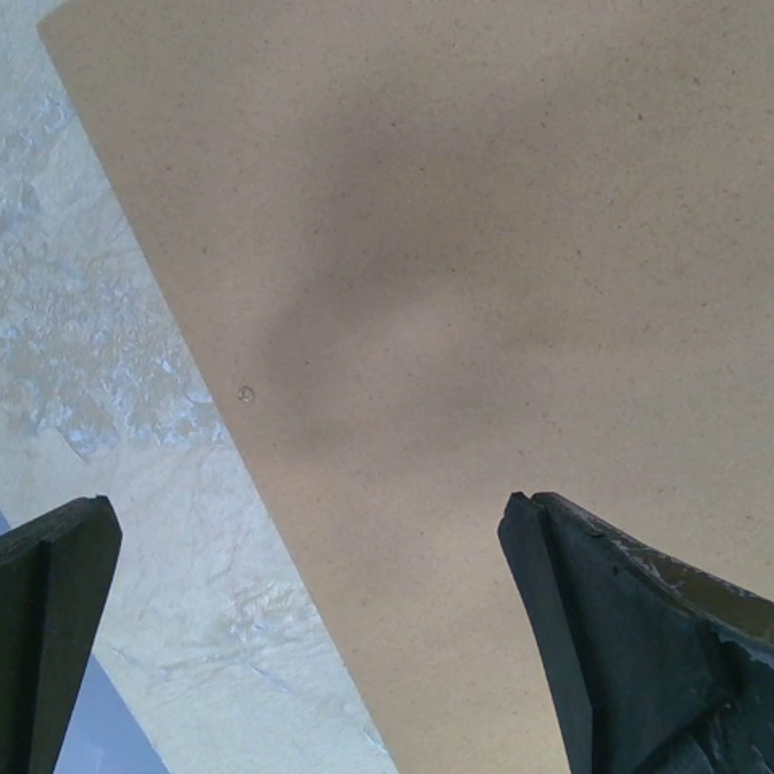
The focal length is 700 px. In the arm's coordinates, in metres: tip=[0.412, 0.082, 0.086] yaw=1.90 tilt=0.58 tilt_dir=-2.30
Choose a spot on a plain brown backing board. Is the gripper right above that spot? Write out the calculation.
Plain brown backing board: at (587, 250)
Going straight down, the gripper lands at: (395, 407)
Offset right in the picture ≈ 0.050 m
Offset up in the picture ≈ 0.050 m
Picture right, in the arm's axes = (cos(yaw), sin(yaw)) = (cos(1.90), sin(1.90)) = (-0.323, 0.946)
Picture up, in the arm's axes = (-sin(yaw), cos(yaw)) = (-0.946, -0.323)
Move = offset right * picture right + offset up * picture up = 0.050 * (-0.323, 0.946) + 0.050 * (-0.946, -0.323) = (-0.063, 0.031) m
New position = tip + move = (0.412, 0.082) + (-0.063, 0.031) = (0.349, 0.113) m
Length of the move = sqrt((-0.063)^2 + 0.031^2) = 0.070 m
Lined up (within 0.02 m)? 0.070 >= 0.02, so no
